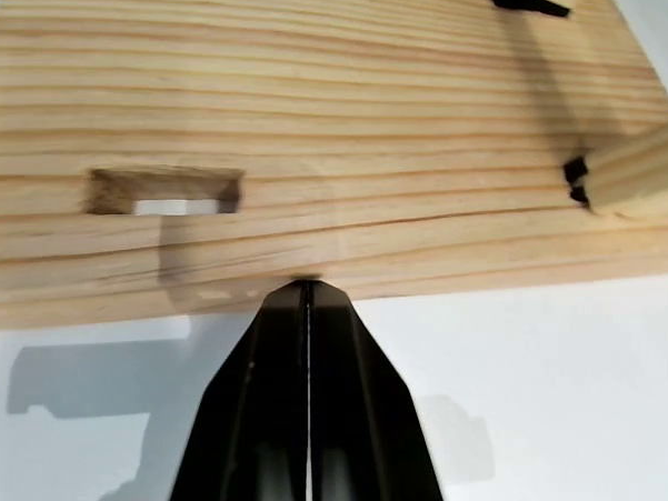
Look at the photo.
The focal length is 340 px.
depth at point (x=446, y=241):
0.112 m
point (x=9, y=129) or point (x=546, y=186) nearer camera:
Point (x=9, y=129)
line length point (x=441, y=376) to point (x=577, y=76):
0.143 m
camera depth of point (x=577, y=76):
0.156 m
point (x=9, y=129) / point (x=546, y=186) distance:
0.170 m
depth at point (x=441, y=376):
0.112 m
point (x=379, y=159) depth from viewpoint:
0.113 m
